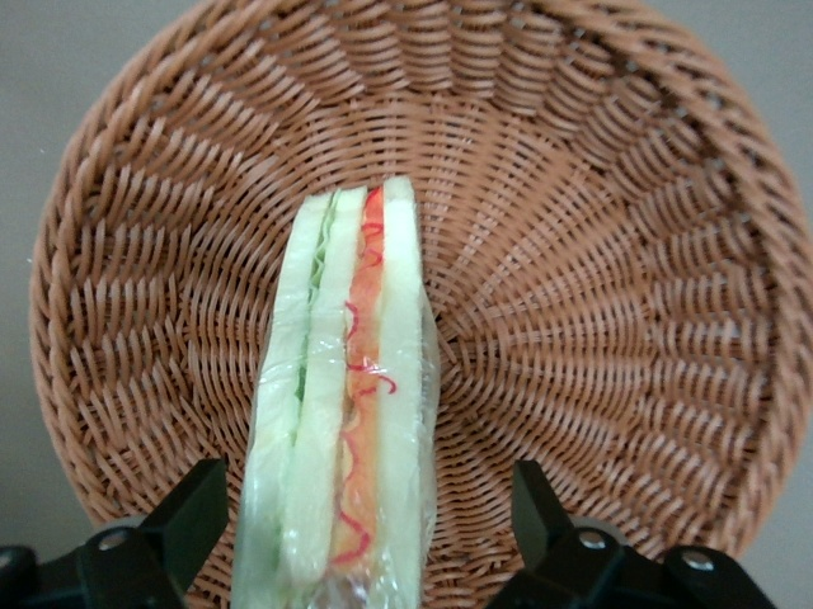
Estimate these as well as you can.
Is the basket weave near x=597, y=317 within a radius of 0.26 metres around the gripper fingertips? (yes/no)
Yes
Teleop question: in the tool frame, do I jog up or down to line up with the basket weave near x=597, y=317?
Up
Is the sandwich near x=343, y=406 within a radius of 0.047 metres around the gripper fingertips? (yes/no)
Yes
